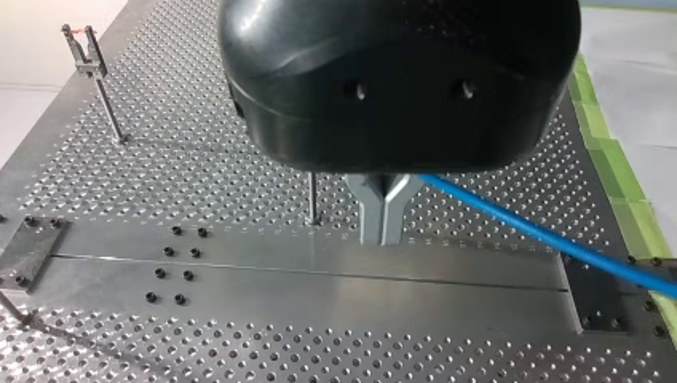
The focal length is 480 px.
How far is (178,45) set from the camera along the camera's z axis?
2.767 ft

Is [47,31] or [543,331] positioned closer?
[543,331]

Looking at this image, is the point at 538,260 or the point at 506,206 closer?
the point at 538,260

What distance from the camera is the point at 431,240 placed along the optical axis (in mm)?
576

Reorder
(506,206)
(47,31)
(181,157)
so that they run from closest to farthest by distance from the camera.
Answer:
(506,206), (181,157), (47,31)

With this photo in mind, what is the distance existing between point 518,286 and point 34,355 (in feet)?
1.632

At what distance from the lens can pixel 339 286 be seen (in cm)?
53.1

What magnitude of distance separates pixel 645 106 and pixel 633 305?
40.4 centimetres

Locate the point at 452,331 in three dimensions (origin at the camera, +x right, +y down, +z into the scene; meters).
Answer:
(0.111, 0.128, 0.498)

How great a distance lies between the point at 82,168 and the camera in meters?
0.638

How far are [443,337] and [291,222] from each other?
0.727 ft

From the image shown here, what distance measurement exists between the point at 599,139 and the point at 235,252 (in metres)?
0.541

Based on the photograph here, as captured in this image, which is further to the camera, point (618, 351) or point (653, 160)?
point (653, 160)

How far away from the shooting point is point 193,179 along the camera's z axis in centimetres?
63.2

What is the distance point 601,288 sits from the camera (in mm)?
533

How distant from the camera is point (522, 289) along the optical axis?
0.534 metres

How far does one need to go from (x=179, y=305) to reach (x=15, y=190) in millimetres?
286

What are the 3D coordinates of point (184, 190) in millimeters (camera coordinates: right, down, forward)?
(-203, -20, 617)

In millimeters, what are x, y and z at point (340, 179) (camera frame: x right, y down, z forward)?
(-4, -36, 643)

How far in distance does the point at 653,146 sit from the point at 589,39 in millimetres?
297

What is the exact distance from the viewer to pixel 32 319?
49.2cm

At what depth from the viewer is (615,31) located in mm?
932

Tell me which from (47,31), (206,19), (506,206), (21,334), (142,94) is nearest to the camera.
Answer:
(21,334)
